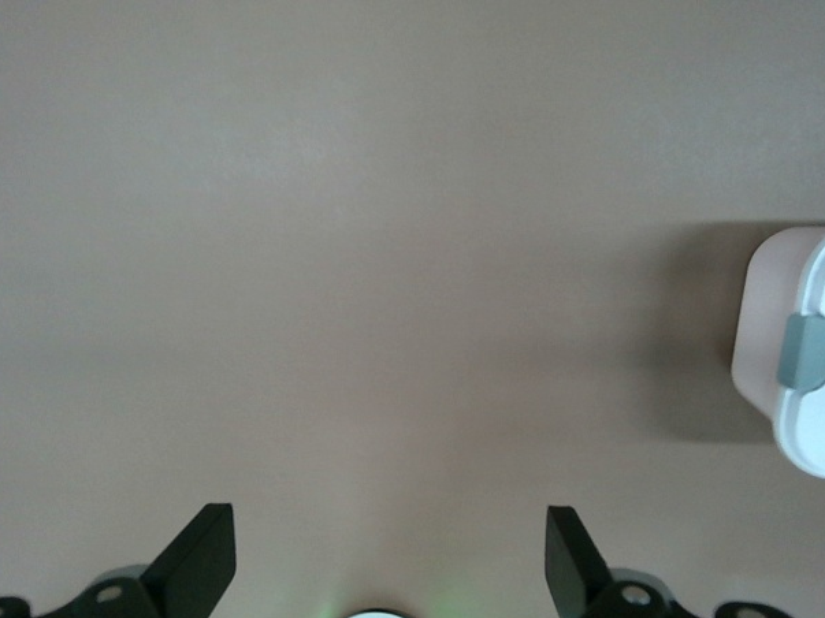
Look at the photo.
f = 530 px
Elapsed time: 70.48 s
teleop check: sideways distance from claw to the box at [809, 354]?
right 33 centimeters
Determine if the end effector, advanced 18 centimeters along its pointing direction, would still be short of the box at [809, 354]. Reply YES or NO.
YES
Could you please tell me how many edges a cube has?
12 edges
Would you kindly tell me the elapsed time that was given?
70.48 s
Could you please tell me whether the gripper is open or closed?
It is open.
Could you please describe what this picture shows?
A plain greyish-beige surface is seen from above, with two black gripper fingers at the bottom edge and a white container with a blue-grey clip partly in view on the right.
